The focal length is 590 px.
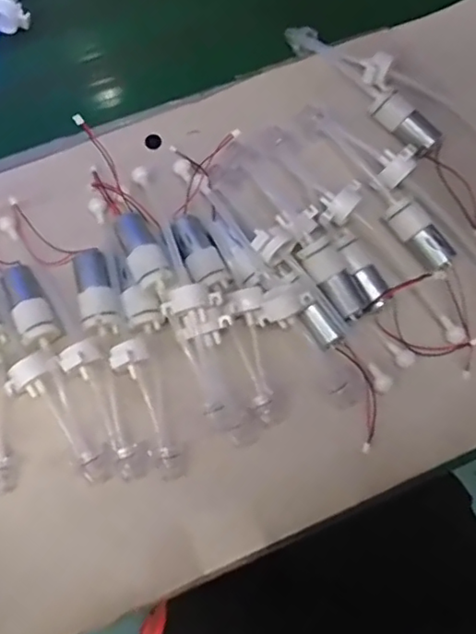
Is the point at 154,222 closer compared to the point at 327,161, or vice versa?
the point at 154,222

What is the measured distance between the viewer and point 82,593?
1.311ft

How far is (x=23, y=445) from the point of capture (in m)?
0.413

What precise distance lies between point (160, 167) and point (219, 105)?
7.3 cm

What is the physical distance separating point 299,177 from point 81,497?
28.4 centimetres

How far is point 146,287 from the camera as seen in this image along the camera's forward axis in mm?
408

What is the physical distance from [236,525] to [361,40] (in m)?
0.395

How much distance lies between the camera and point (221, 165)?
1.514ft

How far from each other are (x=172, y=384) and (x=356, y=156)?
229 millimetres

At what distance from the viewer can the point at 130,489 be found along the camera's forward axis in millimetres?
415

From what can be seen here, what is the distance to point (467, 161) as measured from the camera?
0.484 meters

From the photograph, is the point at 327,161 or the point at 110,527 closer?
the point at 110,527

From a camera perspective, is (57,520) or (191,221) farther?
(191,221)

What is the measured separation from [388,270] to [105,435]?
0.794ft

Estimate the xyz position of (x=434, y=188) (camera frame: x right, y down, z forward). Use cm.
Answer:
(15.4, -10.3, 47.5)

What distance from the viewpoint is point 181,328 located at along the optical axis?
1.341ft

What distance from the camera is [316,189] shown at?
456 mm

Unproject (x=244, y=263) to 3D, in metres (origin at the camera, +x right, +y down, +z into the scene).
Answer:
(0.005, -0.040, 0.435)

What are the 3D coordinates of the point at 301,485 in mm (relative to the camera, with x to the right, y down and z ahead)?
(42, 113, 421)

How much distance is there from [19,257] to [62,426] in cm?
13.1

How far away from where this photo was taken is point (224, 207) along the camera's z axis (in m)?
0.446
